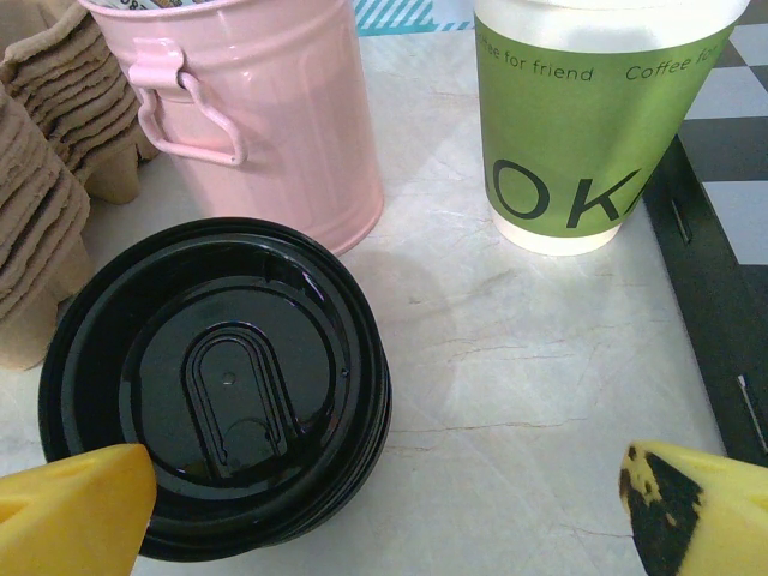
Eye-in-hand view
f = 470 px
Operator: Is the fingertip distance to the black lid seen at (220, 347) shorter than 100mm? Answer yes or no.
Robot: yes
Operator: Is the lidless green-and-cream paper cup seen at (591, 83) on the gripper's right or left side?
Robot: right
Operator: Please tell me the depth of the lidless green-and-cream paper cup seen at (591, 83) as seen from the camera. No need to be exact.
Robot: 146mm
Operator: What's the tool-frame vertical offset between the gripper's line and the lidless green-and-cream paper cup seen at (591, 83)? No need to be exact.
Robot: 66mm up
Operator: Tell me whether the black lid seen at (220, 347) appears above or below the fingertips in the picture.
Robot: above
